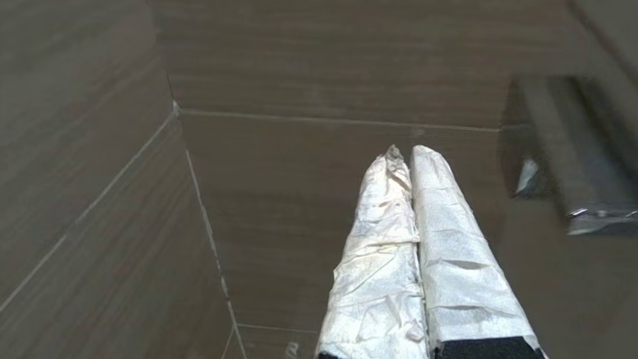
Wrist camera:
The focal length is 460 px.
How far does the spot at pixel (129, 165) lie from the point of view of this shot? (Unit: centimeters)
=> 38
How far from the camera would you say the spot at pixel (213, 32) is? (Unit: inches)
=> 15
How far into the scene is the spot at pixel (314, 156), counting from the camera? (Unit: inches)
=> 17
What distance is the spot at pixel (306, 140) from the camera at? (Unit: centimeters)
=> 41
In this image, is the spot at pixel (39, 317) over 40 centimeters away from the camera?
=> No
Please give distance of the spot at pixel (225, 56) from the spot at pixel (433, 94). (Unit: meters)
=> 0.17
